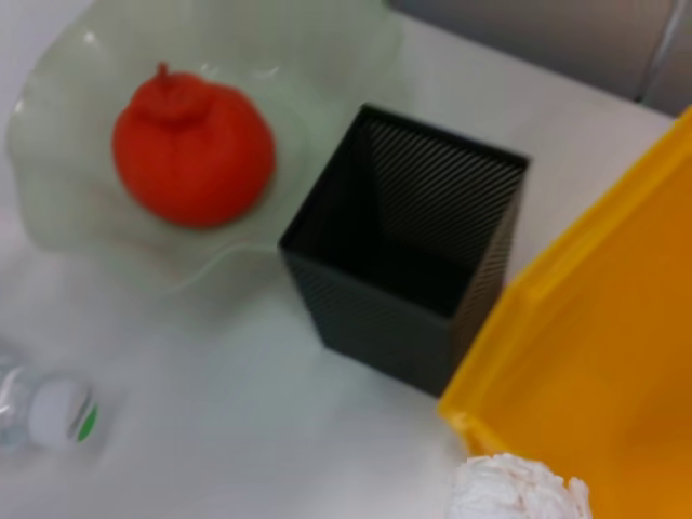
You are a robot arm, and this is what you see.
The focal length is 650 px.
Prompt: Depth estimate for the surface at <660, 495>, please. Use a full sentence.
Response: Judging by eye, the surface at <660, 495> is 28.6 centimeters from the camera.

Prompt: Quick one: depth of the surface at <479, 279>? Use a full sentence.
Response: Relative to the camera, the surface at <479, 279> sits at a depth of 23.7 centimeters.

Prompt: Say which is nearer to the lens: the surface at <226, 319> or the surface at <439, 373>. Use a full sentence.
Response: Of the surface at <226, 319> and the surface at <439, 373>, the shallower in depth is the surface at <439, 373>.

